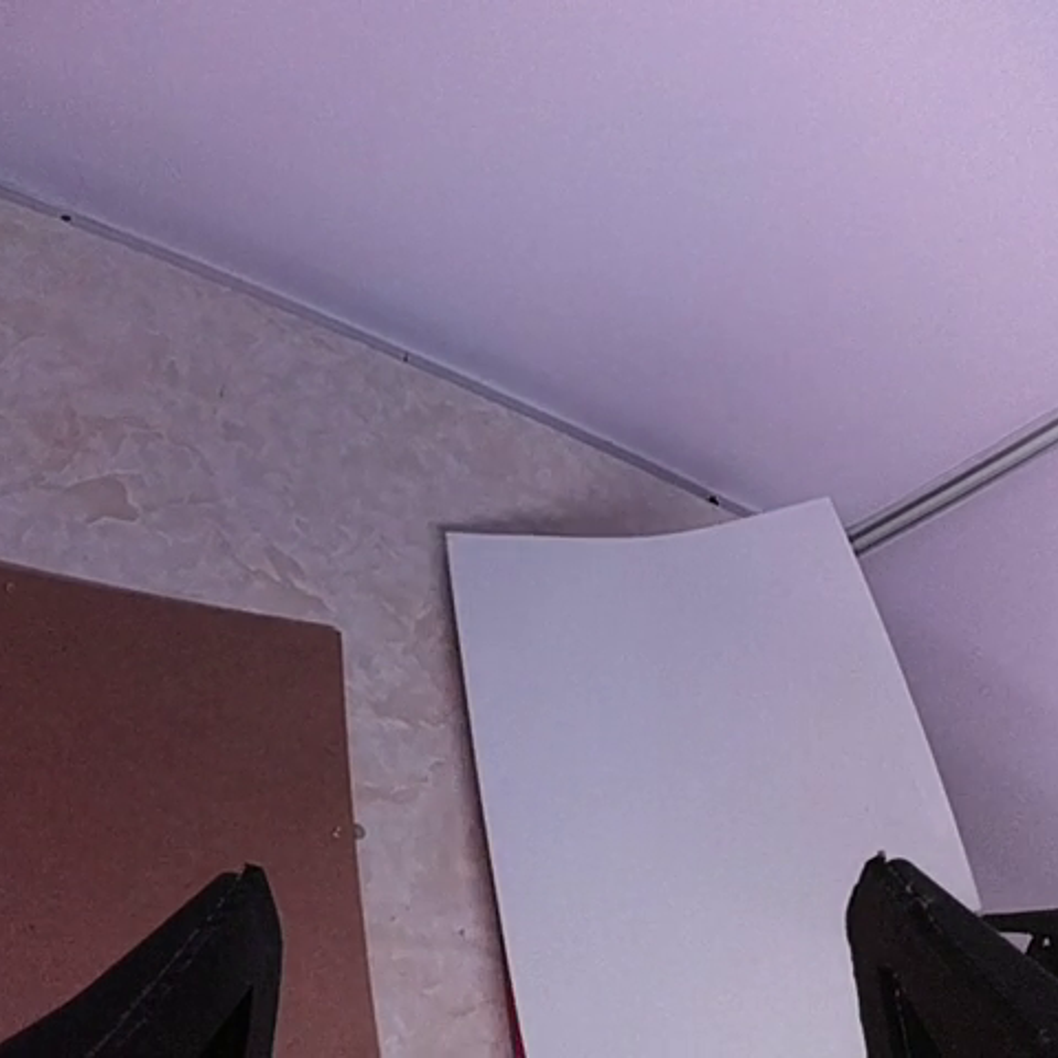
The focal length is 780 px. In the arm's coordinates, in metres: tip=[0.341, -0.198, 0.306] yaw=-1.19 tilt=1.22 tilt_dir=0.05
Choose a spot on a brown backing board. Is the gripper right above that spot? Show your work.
Brown backing board: at (73, 750)
Going straight down, the gripper lands at: (120, 952)
Offset right in the picture ≈ -0.039 m
Offset up in the picture ≈ 0.087 m
Picture right, in the arm's axes = (cos(yaw), sin(yaw)) = (cos(-1.19), sin(-1.19)) = (0.372, -0.928)
Picture up, in the arm's axes = (-sin(yaw), cos(yaw)) = (0.928, 0.372)
Move = offset right × picture right + offset up × picture up = -0.039 × (0.372, -0.928) + 0.087 × (0.928, 0.372) = (0.066, 0.069) m
Target = tip + move = (0.341, -0.198) + (0.066, 0.069) = (0.407, -0.129) m
Distance to move = √(0.066² + 0.069²) = 0.095 m
Lined up (within 0.02 m)? 0.095 ≥ 0.02, so no
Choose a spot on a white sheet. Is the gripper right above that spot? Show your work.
White sheet: at (699, 748)
Going straight down, the gripper lands at: (120, 952)
Offset right in the picture ≈ 0.311 m
Offset up in the picture ≈ 0.159 m
Picture right, in the arm's axes = (cos(yaw), sin(yaw)) = (cos(-1.19), sin(-1.19)) = (0.372, -0.928)
Picture up, in the arm's axes = (-sin(yaw), cos(yaw)) = (0.928, 0.372)
Move = offset right × picture right + offset up × picture up = 0.311 × (0.372, -0.928) + 0.159 × (0.928, 0.372) = (0.263, -0.229) m
Target = tip + move = (0.341, -0.198) + (0.263, -0.229) = (0.604, -0.427) m
Distance to move = √(0.263² + (-0.229)²) = 0.349 m
Lined up (within 0.02 m)? 0.349 ≥ 0.02, so no
